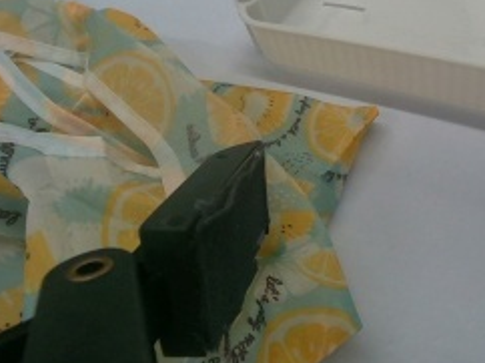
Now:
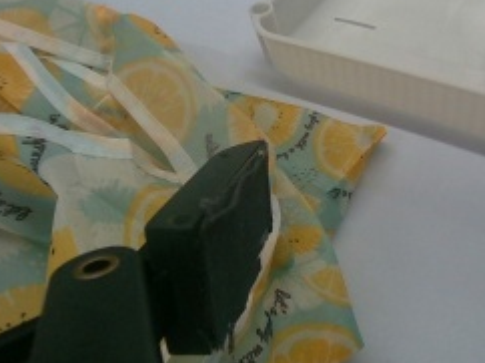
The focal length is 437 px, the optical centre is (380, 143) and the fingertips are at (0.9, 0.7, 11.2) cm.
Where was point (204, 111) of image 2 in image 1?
[182, 101]
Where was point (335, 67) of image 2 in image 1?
[326, 51]
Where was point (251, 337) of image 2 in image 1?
[243, 327]
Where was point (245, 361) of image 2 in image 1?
[237, 351]
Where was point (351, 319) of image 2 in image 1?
[348, 302]
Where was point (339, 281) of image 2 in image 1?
[334, 264]
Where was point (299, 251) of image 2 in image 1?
[292, 236]
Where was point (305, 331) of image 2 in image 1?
[299, 316]
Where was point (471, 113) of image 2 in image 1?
[465, 87]
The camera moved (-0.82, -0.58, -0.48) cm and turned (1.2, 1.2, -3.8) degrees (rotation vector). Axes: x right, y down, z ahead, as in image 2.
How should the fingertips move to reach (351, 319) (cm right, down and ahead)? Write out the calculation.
In image 1: (348, 302)
Lens distortion: small
Corrected for the turn = (348, 302) rotated by (-1.2, -1.2, 3.8) degrees = (328, 310)
Disparity in x = 328 - 351 = -23 px
Pixels from centre = 328 - 380 = -52 px
Depth = (focal length * move right - pixels from centre * move ahead) / disparity = (437 * (-0.82) - (-52) * (-0.48)) / (-23) = (-358.34 - 24.96) / (-23) = -383.3 / (-23) = 16.7 cm
Right of the camera = (x - centre x) * depth / focal length = (351 - 380) * 16.7 / 437 = -1.1 cm
Down from the camera = (y - centre y) * depth / focal length = (319 - 143) * 16.7 / 437 = 6.7 cm
From the fingertips = (right, down, depth) - fingertips = (-1.1, 6.7, 16.7) - (0.9, 0.7, 11.2) = (-2.0, 6.0, 5.5) cm
Between the fingers? no
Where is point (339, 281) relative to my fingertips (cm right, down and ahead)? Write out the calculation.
In image 1: (334, 264)
Lens distortion: small
Corrected for the turn = (334, 264) rotated by (-1.2, -1.2, 3.8) degrees = (316, 271)
Disparity in x = 316 - 339 = -23 px
Pixels from centre = 316 - 380 = -64 px
Depth = (focal length * move right - pixels from centre * move ahead) / disparity = (437 * (-0.82) - (-64) * (-0.48)) / (-23) = (-358.34 - 30.72) / (-23) = -389.06 / (-23) = 16.9 cm
Right of the camera = (x - centre x) * depth / focal length = (339 - 380) * 16.9 / 437 = -1.6 cm
Down from the camera = (y - centre y) * depth / focal length = (281 - 143) * 16.9 / 437 = 5.3 cm
From the fingertips = (right, down, depth) - fingertips = (-1.6, 5.3, 16.9) - (0.9, 0.7, 11.2) = (-2.5, 4.6, 5.7) cm
Between the fingers? no
